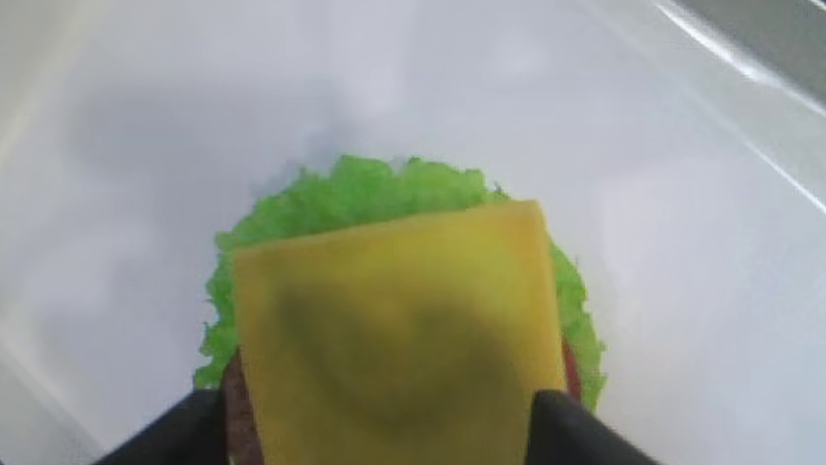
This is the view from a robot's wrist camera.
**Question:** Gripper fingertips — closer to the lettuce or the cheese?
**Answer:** cheese

